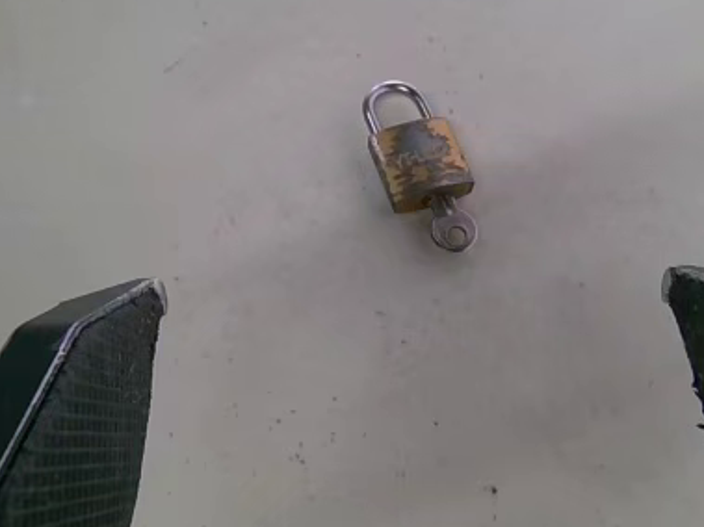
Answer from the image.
### The padlock — how wide is it in reality?
A: 1.5 centimeters
B: 2.6 centimeters
B

### Using depth, how far is the padlock from the key?
2.1 centimeters

### depth of the key
A: 4.7 centimeters
B: 9.6 centimeters
C: 20.0 centimeters
D: 41.5 centimeters
C

